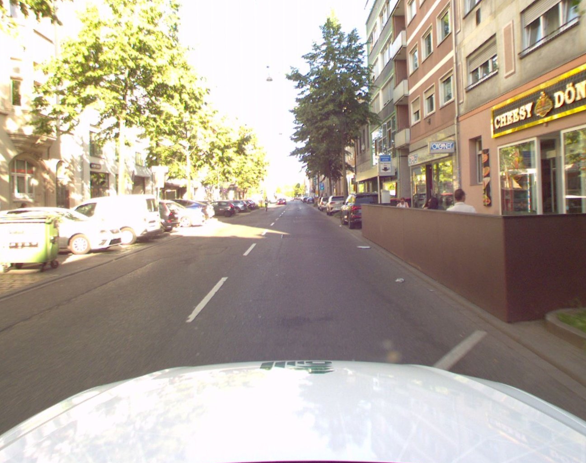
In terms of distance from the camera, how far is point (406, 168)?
91.2 feet

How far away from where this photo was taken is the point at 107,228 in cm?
1358

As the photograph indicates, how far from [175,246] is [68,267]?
4129 mm

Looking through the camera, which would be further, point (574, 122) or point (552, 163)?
point (552, 163)

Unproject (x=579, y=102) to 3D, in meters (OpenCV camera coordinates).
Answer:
(6.67, -2.98, 10.05)

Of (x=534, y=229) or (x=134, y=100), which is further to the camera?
(x=134, y=100)

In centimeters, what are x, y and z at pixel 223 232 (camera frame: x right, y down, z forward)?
(-313, 2, 1964)

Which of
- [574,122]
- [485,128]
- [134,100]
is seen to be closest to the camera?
[574,122]

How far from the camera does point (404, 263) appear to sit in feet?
32.3

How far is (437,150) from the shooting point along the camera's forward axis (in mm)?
18066

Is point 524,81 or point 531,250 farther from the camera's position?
point 524,81

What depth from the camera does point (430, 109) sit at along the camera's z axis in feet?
82.1

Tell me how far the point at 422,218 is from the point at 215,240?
9.73m

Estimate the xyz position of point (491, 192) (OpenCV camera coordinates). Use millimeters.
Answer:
(6808, -1360, 15059)

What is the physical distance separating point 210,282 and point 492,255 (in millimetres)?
4575

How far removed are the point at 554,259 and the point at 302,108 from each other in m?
24.2

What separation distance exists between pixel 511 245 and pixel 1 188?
19.9 metres

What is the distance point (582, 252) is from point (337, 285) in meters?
3.57

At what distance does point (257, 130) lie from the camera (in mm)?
62953

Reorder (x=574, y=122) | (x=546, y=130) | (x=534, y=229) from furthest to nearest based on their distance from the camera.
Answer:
(x=546, y=130)
(x=574, y=122)
(x=534, y=229)

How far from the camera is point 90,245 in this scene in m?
13.3

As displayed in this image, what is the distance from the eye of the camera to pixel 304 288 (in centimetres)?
728

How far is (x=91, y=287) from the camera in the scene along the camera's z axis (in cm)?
825
